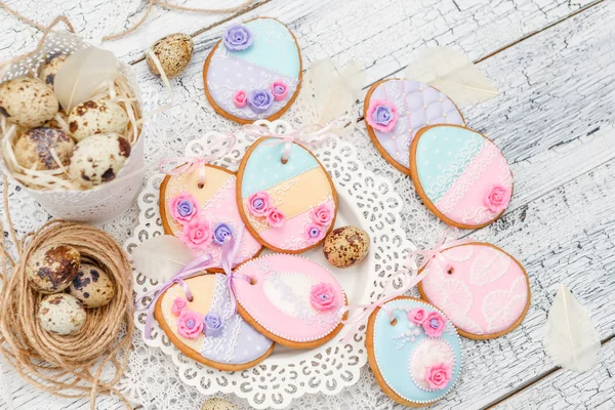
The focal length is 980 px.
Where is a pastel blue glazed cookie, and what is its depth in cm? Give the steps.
Location: (413, 352)
Edge pixels: (393, 299), (433, 403)
Span in the image = sqrt((433 - 393)^2 + (403 - 299)^2) = 111 px
Physical span: about 7.8 cm
Distance = focal length * physical span / span in the image = 980 * 7.8 / 111 = 68.9 cm
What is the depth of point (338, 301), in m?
0.70
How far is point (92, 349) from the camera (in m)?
0.66
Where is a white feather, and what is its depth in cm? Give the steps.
Location: (452, 76)
Edge pixels: (416, 58), (496, 95)
Span in the image = sqrt((496 - 416)^2 + (95 - 58)^2) = 88 px
Physical span: about 6.9 cm
Distance = focal length * physical span / span in the image = 980 * 6.9 / 88 = 76.8 cm
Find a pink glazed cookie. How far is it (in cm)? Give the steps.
Location: (290, 299)
Edge pixels: (236, 274), (341, 325)
Span in the image = sqrt((341 - 236)^2 + (325 - 274)^2) = 117 px
Physical span: about 8.2 cm
Distance = focal length * physical span / span in the image = 980 * 8.2 / 117 = 68.7 cm
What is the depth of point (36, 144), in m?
0.62
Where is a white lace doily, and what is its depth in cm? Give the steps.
Location: (293, 363)
Edge pixels: (223, 392), (369, 172)
Span in the image = sqrt((369 - 223)^2 + (392 - 172)^2) = 264 px
Physical span: about 18.7 cm
Distance = focal length * physical span / span in the image = 980 * 18.7 / 264 = 69.4 cm
